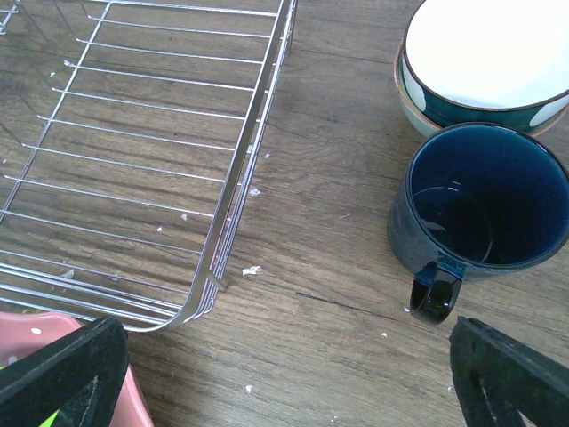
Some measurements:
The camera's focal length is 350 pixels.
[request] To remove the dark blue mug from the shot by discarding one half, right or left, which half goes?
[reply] right
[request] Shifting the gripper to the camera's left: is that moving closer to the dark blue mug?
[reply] no
